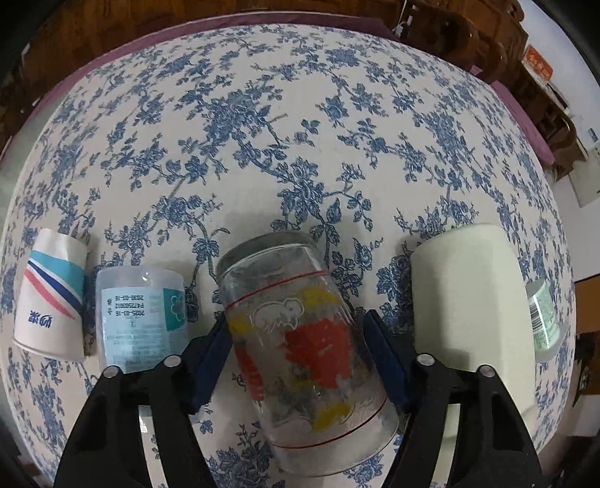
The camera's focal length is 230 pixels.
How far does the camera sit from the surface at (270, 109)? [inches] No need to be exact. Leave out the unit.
7

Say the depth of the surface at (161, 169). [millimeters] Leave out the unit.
154

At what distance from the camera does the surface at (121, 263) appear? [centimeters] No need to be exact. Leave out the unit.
13

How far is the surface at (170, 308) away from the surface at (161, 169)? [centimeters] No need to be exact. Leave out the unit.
12

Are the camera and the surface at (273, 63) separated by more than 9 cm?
yes

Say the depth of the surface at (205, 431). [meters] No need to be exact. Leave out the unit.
0.11

